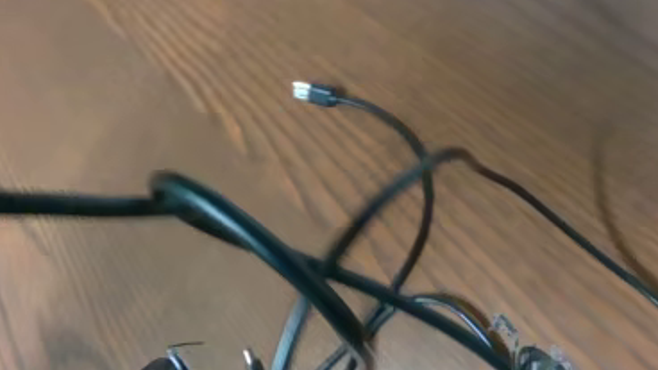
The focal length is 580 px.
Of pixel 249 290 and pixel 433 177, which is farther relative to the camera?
pixel 249 290

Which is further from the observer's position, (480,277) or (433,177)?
(433,177)

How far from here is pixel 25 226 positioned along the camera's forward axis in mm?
530

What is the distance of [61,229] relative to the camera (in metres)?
0.508

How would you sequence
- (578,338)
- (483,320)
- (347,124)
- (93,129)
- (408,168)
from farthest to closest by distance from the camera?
(93,129)
(347,124)
(408,168)
(483,320)
(578,338)

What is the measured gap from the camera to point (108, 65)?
0.567m

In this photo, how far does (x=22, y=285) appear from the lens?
503 millimetres

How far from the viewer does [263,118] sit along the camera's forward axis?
453 mm

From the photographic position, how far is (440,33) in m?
0.410

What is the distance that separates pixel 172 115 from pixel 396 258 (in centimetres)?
24.8

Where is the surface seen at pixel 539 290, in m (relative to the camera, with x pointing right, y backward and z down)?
(0.116, -0.317, 0.058)

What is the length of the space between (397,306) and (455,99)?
0.465 ft

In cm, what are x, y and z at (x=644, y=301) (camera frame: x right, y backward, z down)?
(16.2, -29.3, 5.9)

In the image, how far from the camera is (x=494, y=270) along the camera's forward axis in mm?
332

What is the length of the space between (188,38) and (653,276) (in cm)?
41.6

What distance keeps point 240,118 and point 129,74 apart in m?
0.153

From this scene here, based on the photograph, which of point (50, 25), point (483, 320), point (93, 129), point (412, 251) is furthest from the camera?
point (50, 25)

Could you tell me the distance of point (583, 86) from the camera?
13.81 inches

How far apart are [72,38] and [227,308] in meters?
0.377

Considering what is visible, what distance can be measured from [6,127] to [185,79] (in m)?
0.233

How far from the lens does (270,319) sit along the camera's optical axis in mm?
383

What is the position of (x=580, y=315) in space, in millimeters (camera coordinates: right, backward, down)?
(133, -304, 69)

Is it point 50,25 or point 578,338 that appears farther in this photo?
point 50,25
